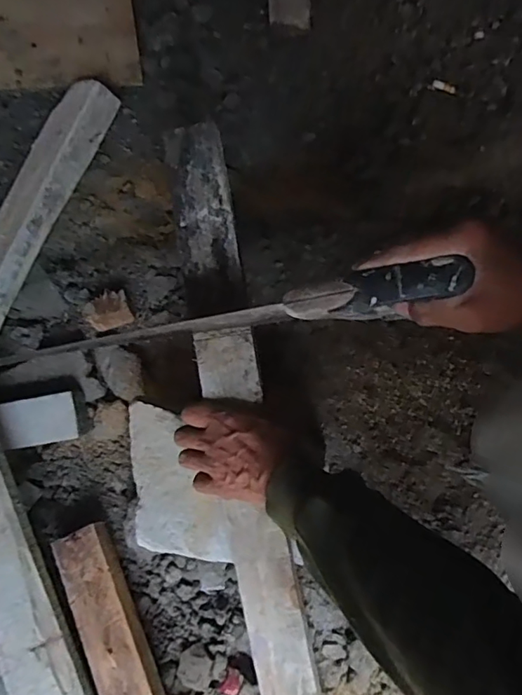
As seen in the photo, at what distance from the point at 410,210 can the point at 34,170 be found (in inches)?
17.98

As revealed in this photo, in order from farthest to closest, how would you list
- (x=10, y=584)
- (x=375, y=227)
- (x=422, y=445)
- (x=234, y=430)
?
(x=375, y=227)
(x=422, y=445)
(x=10, y=584)
(x=234, y=430)

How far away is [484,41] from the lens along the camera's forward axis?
0.699 meters

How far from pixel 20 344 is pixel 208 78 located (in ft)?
1.414

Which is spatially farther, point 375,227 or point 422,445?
point 375,227

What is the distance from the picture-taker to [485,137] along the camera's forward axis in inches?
25.79

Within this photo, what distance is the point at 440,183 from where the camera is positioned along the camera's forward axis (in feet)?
2.139

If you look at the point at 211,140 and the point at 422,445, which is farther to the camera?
the point at 422,445

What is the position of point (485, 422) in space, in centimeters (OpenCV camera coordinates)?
(14.6, 4.9, 34.1)

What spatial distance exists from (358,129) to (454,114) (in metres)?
0.125

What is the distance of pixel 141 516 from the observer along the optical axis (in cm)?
53.6

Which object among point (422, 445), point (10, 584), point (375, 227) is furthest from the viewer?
point (375, 227)

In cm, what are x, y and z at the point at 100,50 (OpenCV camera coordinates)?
(-21.2, -39.3, 68.9)

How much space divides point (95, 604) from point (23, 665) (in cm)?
8.0

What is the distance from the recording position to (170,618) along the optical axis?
0.594 meters

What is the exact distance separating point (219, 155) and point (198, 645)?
517 millimetres

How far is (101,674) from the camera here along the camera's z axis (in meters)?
0.533

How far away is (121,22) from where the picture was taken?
69.2 cm

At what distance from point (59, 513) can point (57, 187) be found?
1.268ft

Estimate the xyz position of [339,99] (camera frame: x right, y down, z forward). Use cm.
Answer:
(10.2, -32.5, 68.4)

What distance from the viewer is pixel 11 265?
2.003 feet

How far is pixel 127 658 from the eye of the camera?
529mm
